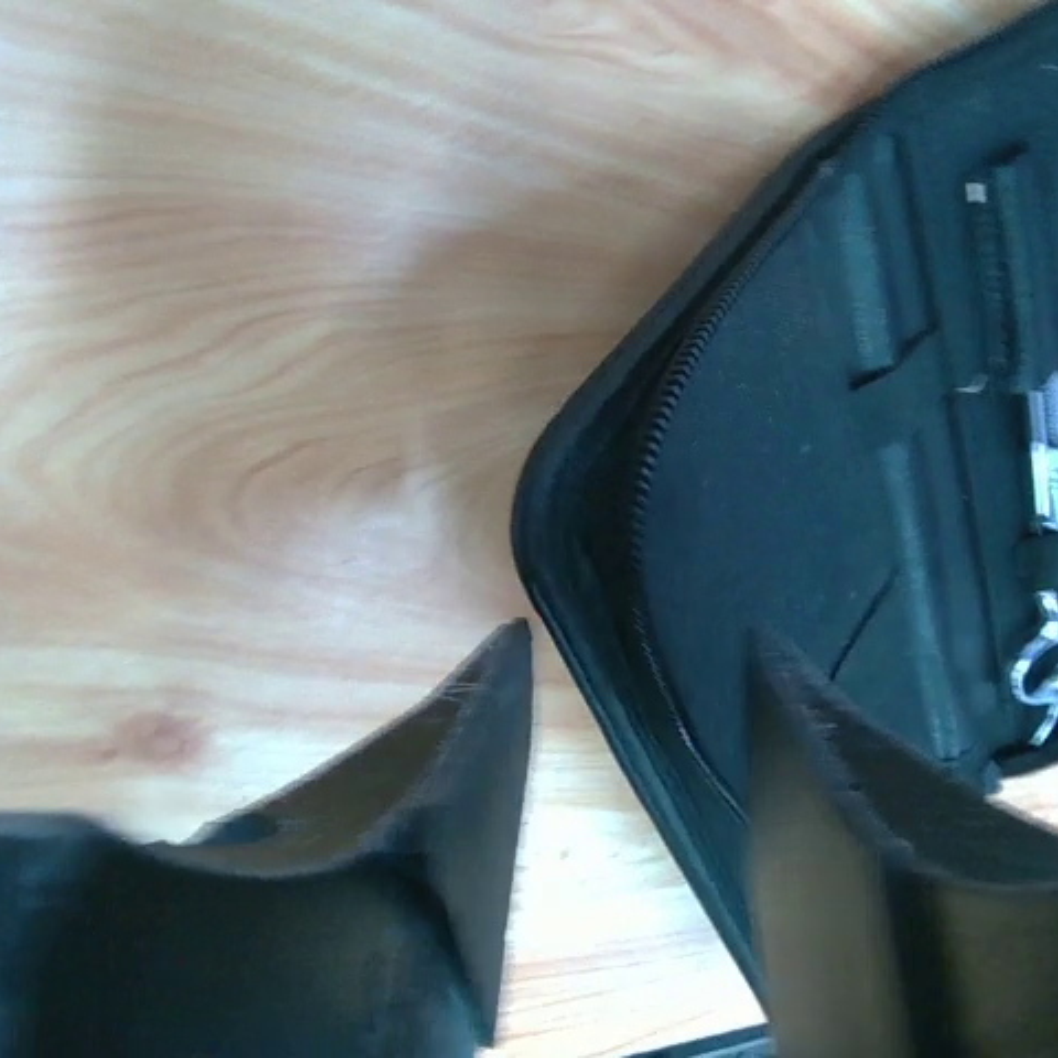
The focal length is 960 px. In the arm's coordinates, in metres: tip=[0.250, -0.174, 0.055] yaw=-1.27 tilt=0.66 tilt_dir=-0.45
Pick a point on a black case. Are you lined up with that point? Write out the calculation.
Black case: at (1010, 230)
Going straight down, the gripper lands at: (524, 535)
Offset right in the picture ≈ 0.107 m
Offset up in the picture ≈ 0.056 m
Picture right, in the arm's axes = (cos(yaw), sin(yaw)) = (cos(-1.27), sin(-1.27)) = (0.296, -0.955)
Picture up, in the arm's axes = (-sin(yaw), cos(yaw)) = (0.955, 0.296)
Move = offset right × picture right + offset up × picture up = 0.107 × (0.296, -0.955) + 0.056 × (0.955, 0.296) = (0.085, -0.086) m
New position = tip + move = (0.250, -0.174) + (0.085, -0.086) = (0.335, -0.260) m
Distance to move = √(0.085² + (-0.086)²) = 0.121 m
Lined up (within 0.02 m)? 0.121 ≥ 0.02, so no
